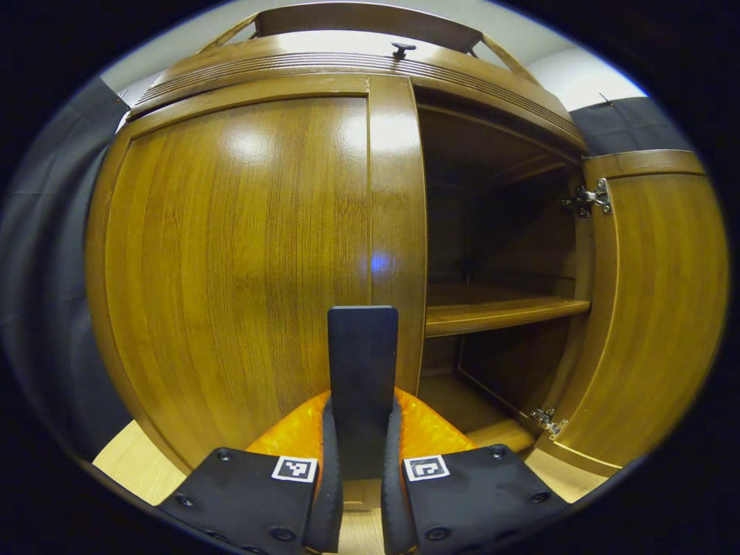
does the spot at pixel (x=552, y=281) sit closer to the lens than the spot at pixel (x=176, y=257) does
No.
please estimate depth for the spot at pixel (x=375, y=112)
About 12.8 cm from the camera.
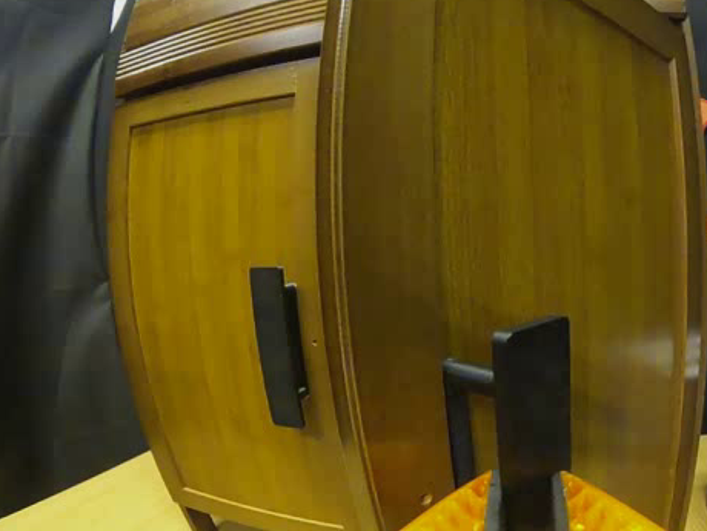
does the spot at pixel (x=392, y=323) sit closer to the lens than the spot at pixel (x=703, y=42) does
Yes.
please estimate depth for the spot at pixel (x=117, y=85)
About 49.0 cm from the camera.
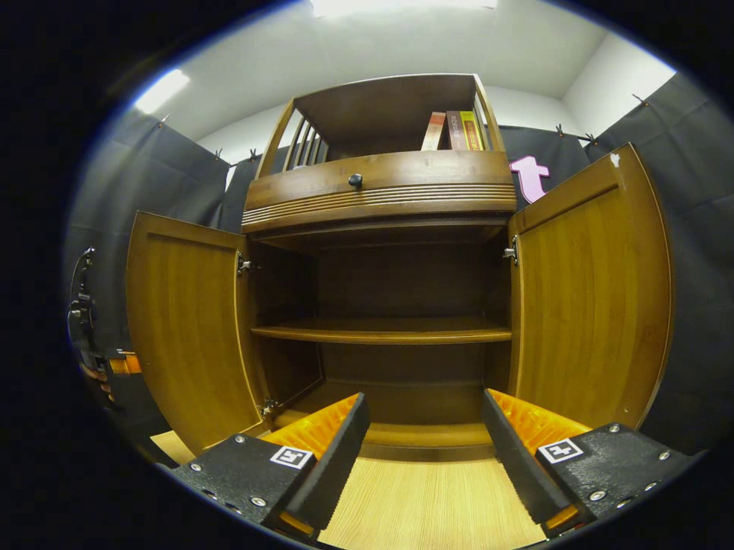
does the spot at pixel (x=454, y=276) sit closer to the lens than the spot at pixel (x=261, y=273) does
No.
please estimate depth for the spot at pixel (x=296, y=348)
About 71.8 cm from the camera.
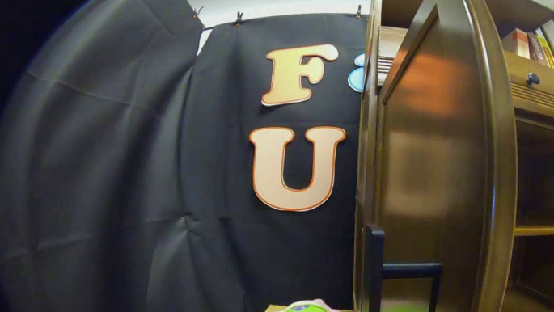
does the spot at pixel (x=227, y=69) sit closer to the lens than the spot at pixel (x=331, y=109) does
No.
please estimate depth for the spot at pixel (x=254, y=131)
About 32.9 cm from the camera.
